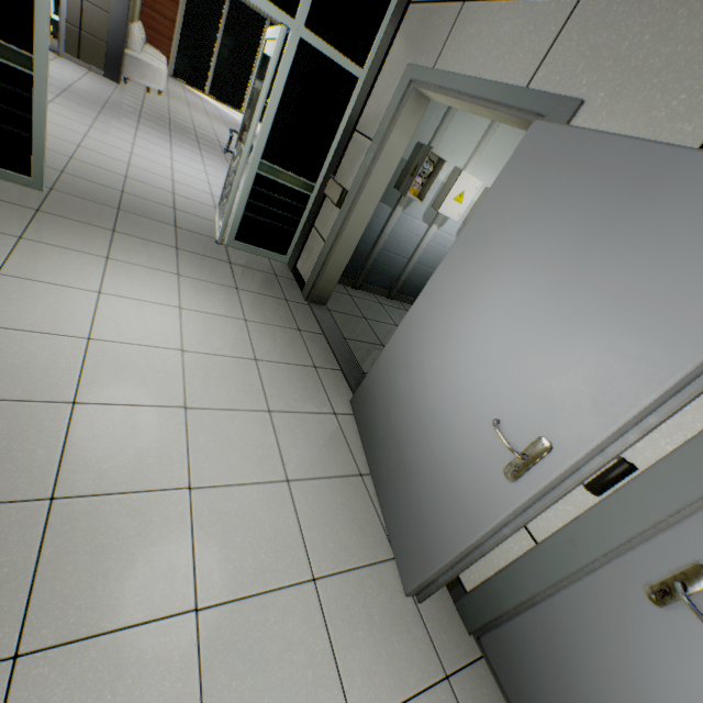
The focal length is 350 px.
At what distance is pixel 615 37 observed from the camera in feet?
5.14

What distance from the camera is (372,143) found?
3045 millimetres

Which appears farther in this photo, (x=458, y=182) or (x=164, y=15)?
(x=164, y=15)

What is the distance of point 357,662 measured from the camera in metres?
1.42

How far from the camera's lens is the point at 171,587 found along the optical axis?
4.37ft

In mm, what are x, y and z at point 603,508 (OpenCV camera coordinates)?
(969, 602, 1352)

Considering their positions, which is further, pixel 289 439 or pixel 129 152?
pixel 129 152

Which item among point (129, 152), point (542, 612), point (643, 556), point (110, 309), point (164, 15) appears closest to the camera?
point (643, 556)

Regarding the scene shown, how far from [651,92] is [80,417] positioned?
2859mm

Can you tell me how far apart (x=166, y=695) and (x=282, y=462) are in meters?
1.02

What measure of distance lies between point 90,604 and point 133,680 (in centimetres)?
28

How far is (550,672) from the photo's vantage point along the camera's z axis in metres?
1.43

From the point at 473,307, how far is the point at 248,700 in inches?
71.0

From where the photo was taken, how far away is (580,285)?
1.31 m

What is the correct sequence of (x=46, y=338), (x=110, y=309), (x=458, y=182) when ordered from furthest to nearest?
(x=458, y=182)
(x=110, y=309)
(x=46, y=338)

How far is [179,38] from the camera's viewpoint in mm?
12039

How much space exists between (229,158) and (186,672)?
26.2ft

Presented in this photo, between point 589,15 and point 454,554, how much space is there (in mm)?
2573

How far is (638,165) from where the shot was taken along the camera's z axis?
124 centimetres

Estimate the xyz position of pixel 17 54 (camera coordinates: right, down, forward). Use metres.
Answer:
(-2.36, -2.10, 2.48)

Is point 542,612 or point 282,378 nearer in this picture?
point 542,612

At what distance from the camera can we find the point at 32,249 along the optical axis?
2.40m

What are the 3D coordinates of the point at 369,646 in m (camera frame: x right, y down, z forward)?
(0.08, 1.25, 1.49)
